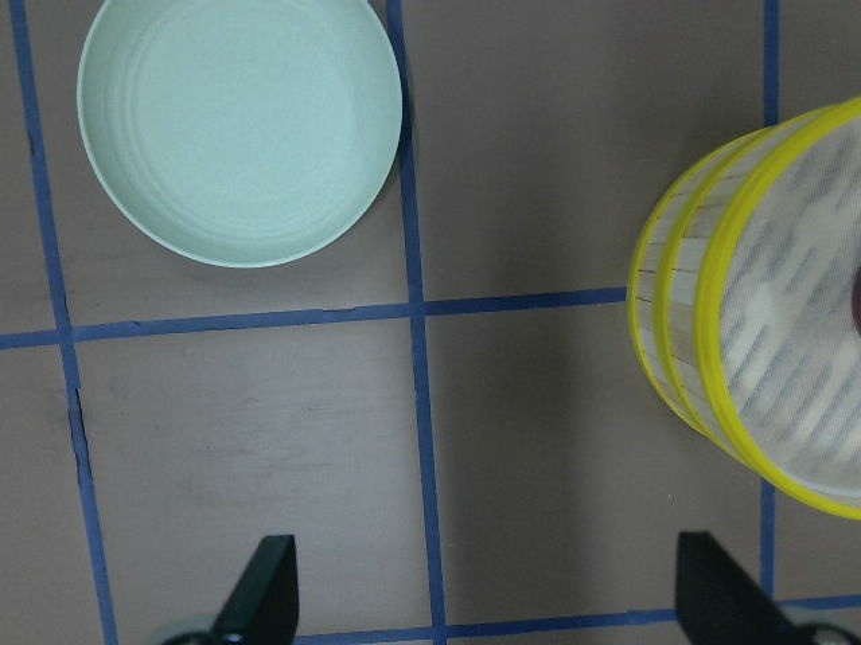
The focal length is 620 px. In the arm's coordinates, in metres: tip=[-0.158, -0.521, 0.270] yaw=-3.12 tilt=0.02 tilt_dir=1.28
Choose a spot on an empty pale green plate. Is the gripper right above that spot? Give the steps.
Empty pale green plate: pixel (244, 128)
Spot straight below the gripper: (454, 359)
Offset right in the image ~ -0.136 m
Offset up in the image ~ 0.156 m
Image right, in the arm's axes = (cos(yaw), sin(yaw)) = (cos(-3.12), sin(-3.12)) = (-1.000, -0.022)
Image up, in the arm's axes = (-sin(yaw), cos(yaw)) = (0.022, -1.000)
Move = offset right * image right + offset up * image up = -0.136 * (-1.000, -0.022) + 0.156 * (0.022, -1.000) = (0.139, -0.153) m
New position = tip + move = (-0.158, -0.521) + (0.139, -0.153) = (-0.019, -0.674) m
Distance to move = sqrt(0.139**2 + (-0.153)**2) = 0.207 m
Lined up (within 0.02 m)? 0.207 >= 0.02, so no
